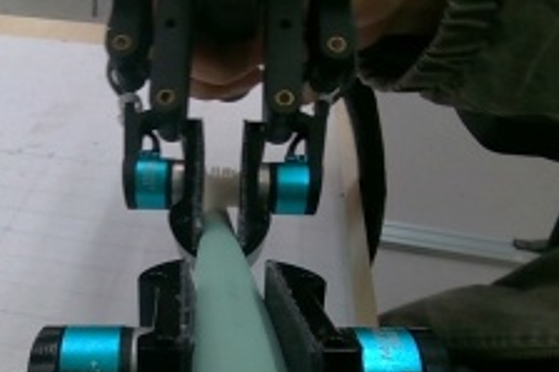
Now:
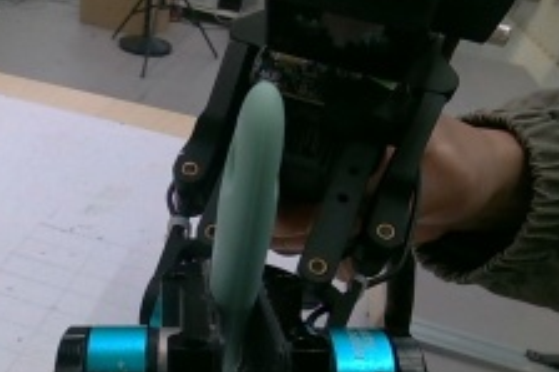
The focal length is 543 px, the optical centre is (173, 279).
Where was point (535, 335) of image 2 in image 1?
[518, 219]
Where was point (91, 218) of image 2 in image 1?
[39, 137]
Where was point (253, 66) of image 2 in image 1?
out of view
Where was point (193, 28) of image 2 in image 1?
out of view
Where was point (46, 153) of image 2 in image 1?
out of view
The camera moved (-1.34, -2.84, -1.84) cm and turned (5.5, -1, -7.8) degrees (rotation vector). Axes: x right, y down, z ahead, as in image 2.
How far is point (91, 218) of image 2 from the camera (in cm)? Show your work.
Match in image 1: (39, 137)
Lens distortion: small
With the camera's turn undone = (39, 137) rotated by (-5.5, 1, 7.8) degrees = (68, 176)
Shift in y = 176 − 218 = -42 px
Pixels from centre = 176 − 279 = -103 px
Depth = (focal length × move down − pixels from centre × move ahead) ÷ shift = (543 × (-2.84) − (-103) × (-1.84)) ÷ (-42) = (-1542.12 − 189.52) ÷ (-42) = -1731.64 ÷ (-42) = 41.2 cm
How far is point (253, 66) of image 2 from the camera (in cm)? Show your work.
Match in image 1: out of view, so can't triangulate
Depth ≈ 17.4 cm
